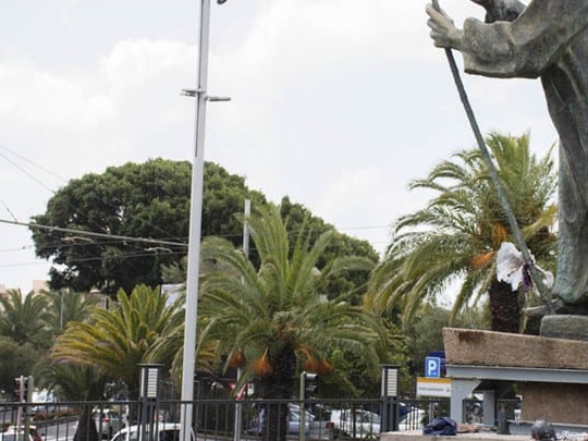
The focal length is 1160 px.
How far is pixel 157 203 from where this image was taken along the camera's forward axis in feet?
182

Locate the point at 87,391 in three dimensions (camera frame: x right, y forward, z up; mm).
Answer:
(-6843, 39000, -5671)

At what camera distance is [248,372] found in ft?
79.7

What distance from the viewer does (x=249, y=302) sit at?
24805 millimetres

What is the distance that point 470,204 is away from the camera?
22410 mm

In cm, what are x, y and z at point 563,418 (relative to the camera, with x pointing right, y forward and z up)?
(181, 775, -133)

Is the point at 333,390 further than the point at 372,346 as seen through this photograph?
Yes

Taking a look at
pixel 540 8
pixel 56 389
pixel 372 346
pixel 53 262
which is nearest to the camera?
pixel 540 8

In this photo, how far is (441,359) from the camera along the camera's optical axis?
22.2 metres

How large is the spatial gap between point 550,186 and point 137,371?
14379mm

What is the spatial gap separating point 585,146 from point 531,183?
1415cm

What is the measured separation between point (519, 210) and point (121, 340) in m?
14.1

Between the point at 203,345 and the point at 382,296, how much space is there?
6.04 metres

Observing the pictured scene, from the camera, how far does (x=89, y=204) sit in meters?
57.3

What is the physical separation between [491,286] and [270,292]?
5220mm

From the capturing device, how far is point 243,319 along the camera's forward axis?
2482 centimetres

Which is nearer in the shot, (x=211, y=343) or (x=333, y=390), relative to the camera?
(x=211, y=343)

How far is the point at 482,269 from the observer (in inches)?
877

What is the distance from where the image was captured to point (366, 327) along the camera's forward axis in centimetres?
2474

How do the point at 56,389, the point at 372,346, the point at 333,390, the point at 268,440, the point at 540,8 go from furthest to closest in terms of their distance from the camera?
the point at 56,389 > the point at 333,390 > the point at 372,346 > the point at 268,440 > the point at 540,8

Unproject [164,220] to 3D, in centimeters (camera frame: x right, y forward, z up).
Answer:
(-613, 5540, 1)

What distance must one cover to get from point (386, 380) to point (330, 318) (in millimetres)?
10877

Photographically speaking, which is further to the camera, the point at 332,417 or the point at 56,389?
the point at 56,389
